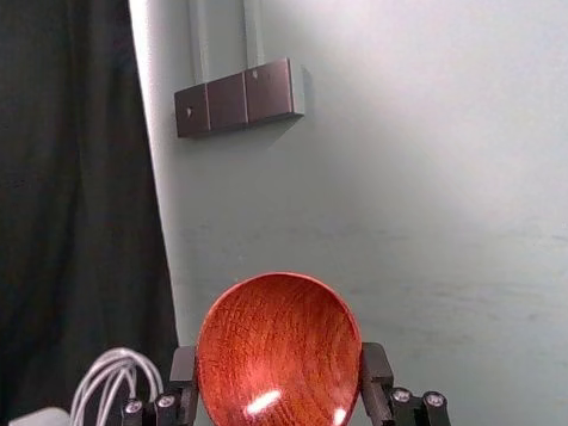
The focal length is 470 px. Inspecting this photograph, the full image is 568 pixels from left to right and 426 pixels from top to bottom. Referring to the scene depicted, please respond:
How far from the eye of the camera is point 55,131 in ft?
2.652

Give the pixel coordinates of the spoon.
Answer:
(277, 360)

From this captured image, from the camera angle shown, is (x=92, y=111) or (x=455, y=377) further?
(x=92, y=111)

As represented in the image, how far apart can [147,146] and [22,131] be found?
0.221m

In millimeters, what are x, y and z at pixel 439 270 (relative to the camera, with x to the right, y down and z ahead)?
(211, 77, 663)

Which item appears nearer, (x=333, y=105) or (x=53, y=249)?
(x=333, y=105)

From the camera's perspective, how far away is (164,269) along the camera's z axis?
86.9cm

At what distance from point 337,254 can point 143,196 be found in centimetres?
38.3

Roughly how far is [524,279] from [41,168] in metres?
0.765

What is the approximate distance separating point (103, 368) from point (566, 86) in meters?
0.575

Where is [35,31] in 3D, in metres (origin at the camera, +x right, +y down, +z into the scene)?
(-0.438, -0.320, 0.777)

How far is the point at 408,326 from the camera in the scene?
69.6 cm

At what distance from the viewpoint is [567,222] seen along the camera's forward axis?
22.62 inches

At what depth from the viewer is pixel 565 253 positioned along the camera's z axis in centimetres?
58.0

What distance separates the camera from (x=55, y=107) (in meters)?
0.805

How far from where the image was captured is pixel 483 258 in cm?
63.1

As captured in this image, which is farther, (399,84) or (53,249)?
(53,249)

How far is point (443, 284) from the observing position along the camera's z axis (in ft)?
2.176
